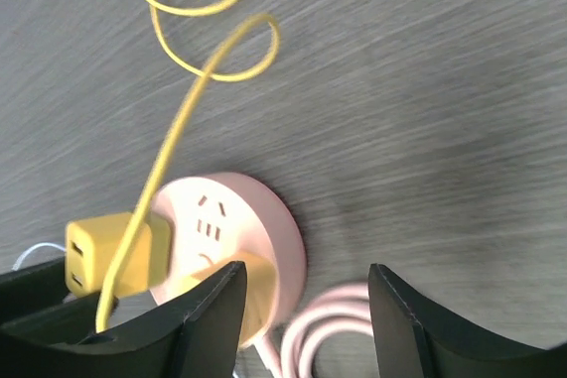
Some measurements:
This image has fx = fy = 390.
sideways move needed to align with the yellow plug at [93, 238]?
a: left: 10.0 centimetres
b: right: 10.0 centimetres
a
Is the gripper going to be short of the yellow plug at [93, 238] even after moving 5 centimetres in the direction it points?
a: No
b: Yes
a
